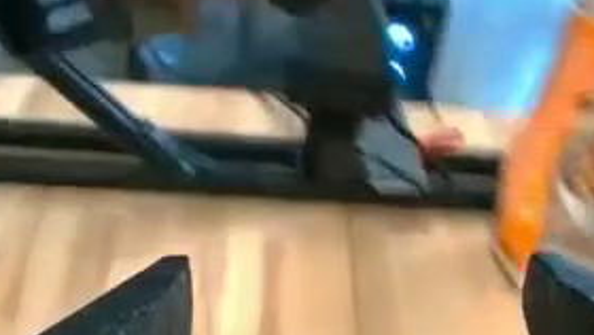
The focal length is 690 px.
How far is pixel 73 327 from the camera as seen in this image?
78 millimetres

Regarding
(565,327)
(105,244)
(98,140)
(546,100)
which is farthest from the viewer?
(98,140)

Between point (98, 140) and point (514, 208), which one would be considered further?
point (98, 140)

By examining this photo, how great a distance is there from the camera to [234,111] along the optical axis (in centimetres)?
72.1

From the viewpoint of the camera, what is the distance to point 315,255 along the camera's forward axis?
0.556 metres

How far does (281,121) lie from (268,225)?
0.164m

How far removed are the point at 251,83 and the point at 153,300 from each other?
68.6 centimetres

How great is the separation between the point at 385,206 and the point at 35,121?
32.1cm

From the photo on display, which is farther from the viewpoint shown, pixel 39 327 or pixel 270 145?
pixel 270 145

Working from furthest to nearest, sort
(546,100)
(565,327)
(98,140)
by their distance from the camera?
(98,140) > (546,100) > (565,327)

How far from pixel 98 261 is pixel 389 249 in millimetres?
230

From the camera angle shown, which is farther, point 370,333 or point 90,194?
point 90,194

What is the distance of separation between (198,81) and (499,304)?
0.407m

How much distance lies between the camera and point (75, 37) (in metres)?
0.207

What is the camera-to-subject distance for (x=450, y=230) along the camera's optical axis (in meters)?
0.597

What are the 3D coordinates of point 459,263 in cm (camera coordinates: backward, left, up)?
(-56.1, -13.2, -7.9)

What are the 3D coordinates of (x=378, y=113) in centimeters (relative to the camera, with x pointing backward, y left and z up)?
(-56.0, -6.6, 4.4)

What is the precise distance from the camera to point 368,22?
52.6 centimetres

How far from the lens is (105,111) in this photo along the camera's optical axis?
559 mm

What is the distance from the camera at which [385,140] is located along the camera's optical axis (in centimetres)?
62.7

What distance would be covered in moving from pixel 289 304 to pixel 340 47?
19.7 cm

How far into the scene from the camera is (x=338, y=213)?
603mm

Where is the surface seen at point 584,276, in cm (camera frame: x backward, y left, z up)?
(-9.7, -4.1, -1.5)
